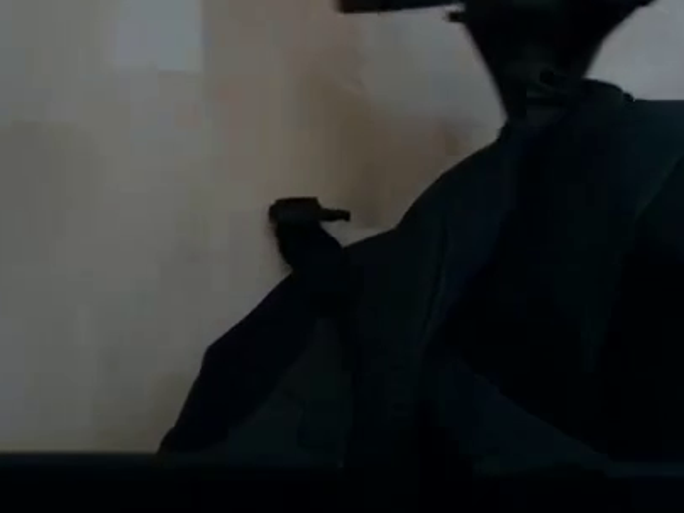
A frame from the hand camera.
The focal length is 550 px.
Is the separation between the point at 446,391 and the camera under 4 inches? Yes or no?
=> yes
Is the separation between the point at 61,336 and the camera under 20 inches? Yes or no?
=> yes
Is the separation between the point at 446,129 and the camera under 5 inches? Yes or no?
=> no
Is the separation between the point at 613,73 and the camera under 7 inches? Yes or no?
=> no
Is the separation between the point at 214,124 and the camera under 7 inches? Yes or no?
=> no
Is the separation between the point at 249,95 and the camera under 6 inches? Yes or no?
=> no
